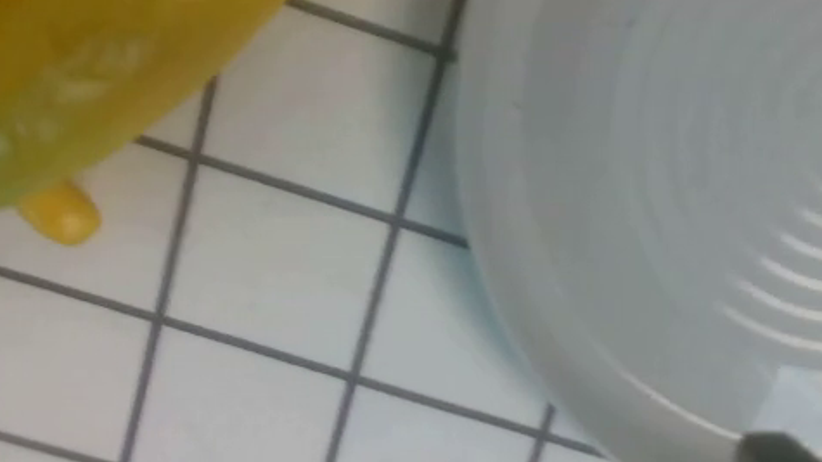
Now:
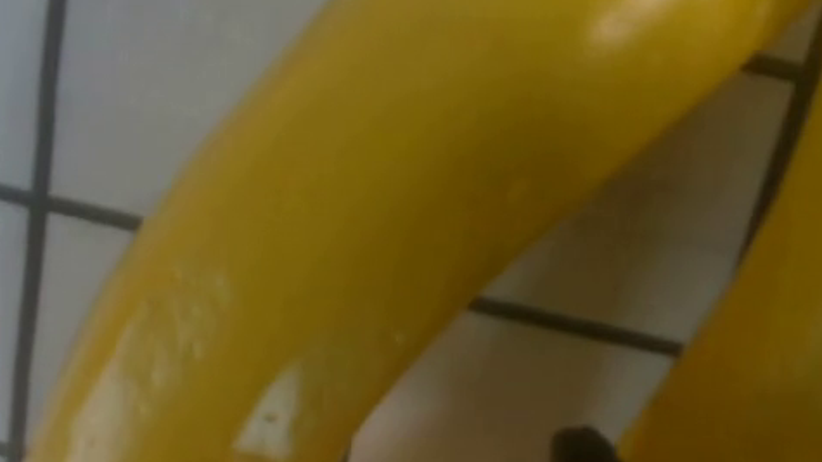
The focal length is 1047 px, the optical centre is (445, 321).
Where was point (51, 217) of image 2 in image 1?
out of view
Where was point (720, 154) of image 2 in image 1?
out of view
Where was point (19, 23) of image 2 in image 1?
out of view
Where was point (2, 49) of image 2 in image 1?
out of view
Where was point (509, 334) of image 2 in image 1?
out of view
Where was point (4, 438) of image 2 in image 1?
out of view
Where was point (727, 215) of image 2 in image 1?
out of view
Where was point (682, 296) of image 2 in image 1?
out of view
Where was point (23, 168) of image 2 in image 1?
out of view
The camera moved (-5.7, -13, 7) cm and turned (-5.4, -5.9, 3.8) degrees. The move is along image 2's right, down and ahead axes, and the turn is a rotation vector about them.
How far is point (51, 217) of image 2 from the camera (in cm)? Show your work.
Same point in image 1: out of view, so can't triangulate
Depth ~ 14.9 cm
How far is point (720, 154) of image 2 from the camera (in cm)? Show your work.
Same point in image 1: out of view, so can't triangulate
Depth ~ 13.8 cm
